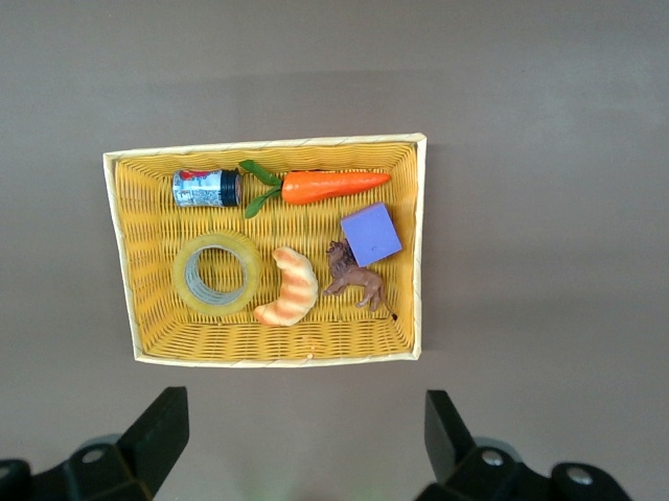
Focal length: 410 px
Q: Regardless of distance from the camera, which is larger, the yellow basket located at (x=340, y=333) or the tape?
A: the yellow basket
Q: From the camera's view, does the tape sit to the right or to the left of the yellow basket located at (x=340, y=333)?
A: left
